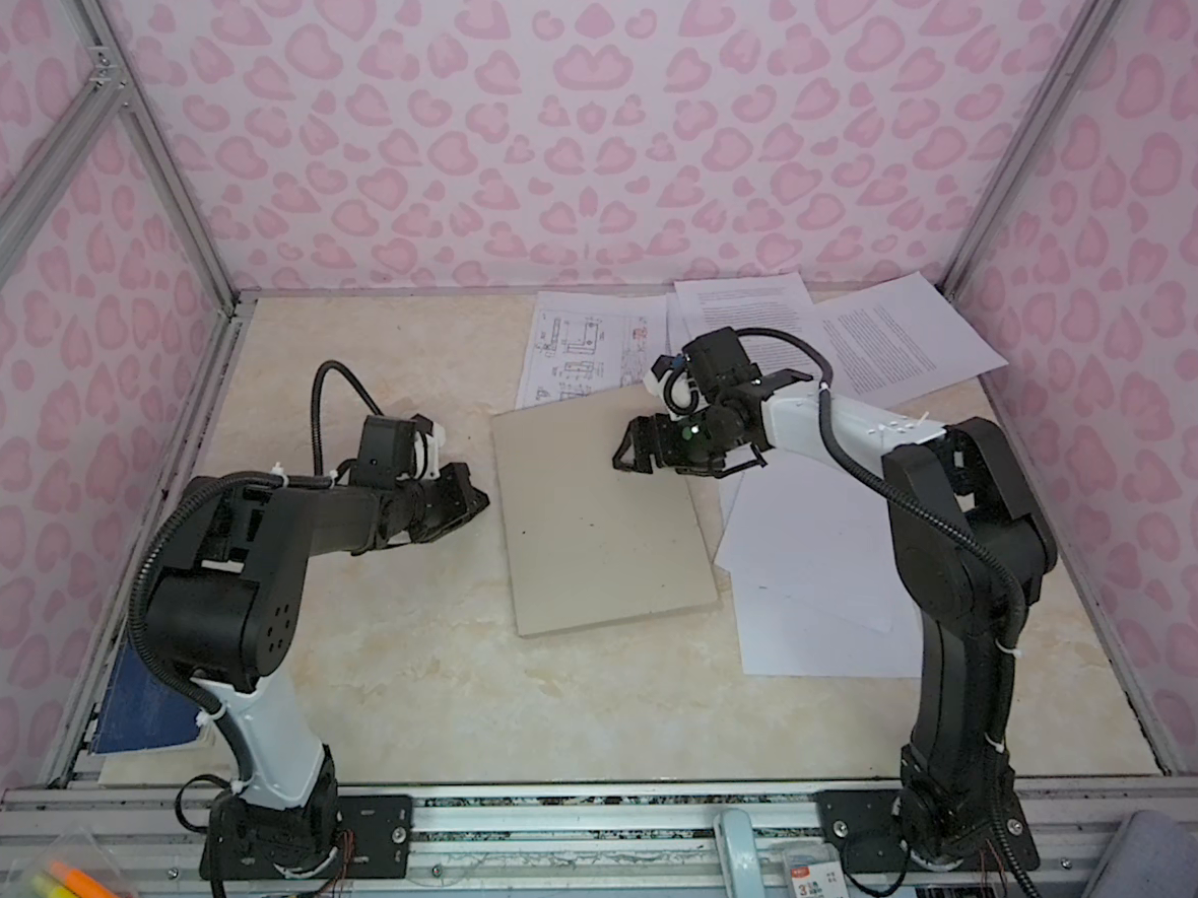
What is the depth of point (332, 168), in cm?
109.5
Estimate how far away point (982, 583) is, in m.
0.529
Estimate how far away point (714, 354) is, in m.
0.819
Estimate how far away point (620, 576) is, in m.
0.920
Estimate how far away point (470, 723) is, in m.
0.822
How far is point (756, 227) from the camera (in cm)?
118.1
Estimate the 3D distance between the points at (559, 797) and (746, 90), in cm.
87.2
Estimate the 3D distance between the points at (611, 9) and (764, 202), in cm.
38.0
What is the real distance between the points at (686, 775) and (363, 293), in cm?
84.0
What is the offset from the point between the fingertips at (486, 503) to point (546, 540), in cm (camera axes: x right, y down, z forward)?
7.8, 3.4, -5.7
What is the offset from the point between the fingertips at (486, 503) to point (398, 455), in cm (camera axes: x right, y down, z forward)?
-8.3, -8.5, -16.2
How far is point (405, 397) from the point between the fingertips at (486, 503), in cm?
21.8
